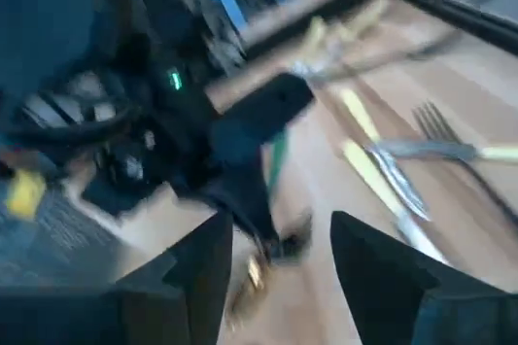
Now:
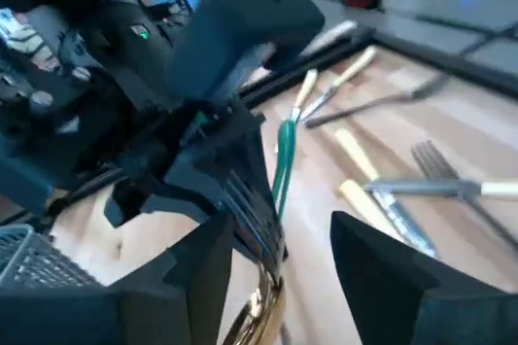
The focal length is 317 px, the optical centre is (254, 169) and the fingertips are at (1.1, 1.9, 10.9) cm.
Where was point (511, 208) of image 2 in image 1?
[505, 172]
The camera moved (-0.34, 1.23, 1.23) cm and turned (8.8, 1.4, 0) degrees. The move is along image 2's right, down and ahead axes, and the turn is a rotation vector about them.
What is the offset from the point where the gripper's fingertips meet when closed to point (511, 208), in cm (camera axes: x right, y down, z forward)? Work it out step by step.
In image 1: (505, 172)
Lens distortion: small
Without the rotation = (505, 172) rotated by (-8.8, -1.4, 0) degrees = (496, 221)
Parallax in x = 496 - 511 = -15 px
Pixels from centre = 496 - 254 = 242 px
Depth = (focal length * move right - pixels from centre * move ahead) / parallax = (317 * (-0.34) - 242 * 1.23) / (-15) = (-107.78 - 297.66) / (-15) = -405.44 / (-15) = 27.0 cm
Right of the camera: about 22.2 cm
Down from the camera: about 3.3 cm
Offset = (right, down, depth) - fingertips = (22.2, 3.3, 27.0) - (1.1, 1.9, 10.9) = (21.1, 1.4, 16.1) cm
Between the fingers? no
